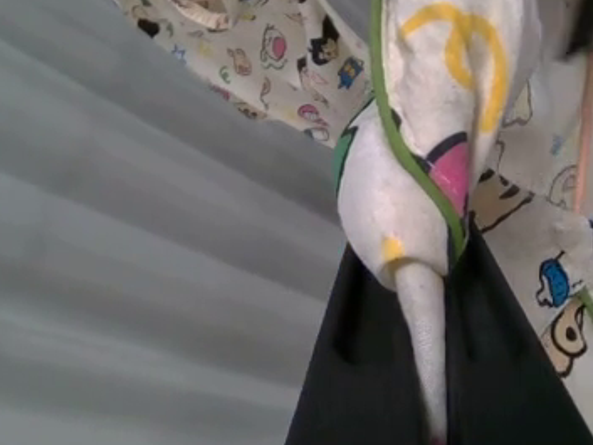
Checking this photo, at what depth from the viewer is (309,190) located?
4.883 feet

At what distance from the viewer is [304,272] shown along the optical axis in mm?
1513

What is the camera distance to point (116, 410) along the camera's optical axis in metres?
1.238

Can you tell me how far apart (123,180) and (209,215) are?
21.5 centimetres

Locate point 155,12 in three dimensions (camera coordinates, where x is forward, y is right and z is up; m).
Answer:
(0.720, -0.179, 0.272)

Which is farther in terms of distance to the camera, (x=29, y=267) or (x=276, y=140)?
(x=276, y=140)

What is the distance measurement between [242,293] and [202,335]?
0.140 m

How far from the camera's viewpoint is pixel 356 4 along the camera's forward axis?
1.602 metres

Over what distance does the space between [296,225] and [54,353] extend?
635mm

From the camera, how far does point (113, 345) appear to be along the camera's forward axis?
1218mm

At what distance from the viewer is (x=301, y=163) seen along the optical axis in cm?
146.7

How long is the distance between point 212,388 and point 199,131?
0.623 metres

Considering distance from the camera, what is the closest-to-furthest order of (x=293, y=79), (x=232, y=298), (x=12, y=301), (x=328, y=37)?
1. (x=328, y=37)
2. (x=293, y=79)
3. (x=12, y=301)
4. (x=232, y=298)

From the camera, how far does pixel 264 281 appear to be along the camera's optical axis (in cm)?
143.1

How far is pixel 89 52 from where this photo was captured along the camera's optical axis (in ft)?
3.724

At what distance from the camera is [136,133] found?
1205 millimetres

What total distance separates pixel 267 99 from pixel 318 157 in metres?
0.693

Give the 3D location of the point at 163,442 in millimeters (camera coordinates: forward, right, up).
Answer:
(1306, -299, -507)

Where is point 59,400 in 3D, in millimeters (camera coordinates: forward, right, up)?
(1167, -472, -359)

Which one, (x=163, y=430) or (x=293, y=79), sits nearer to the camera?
(x=293, y=79)

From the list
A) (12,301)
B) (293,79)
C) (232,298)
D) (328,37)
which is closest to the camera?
(328,37)

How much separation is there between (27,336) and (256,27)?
804 mm

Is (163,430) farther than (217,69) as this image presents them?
Yes
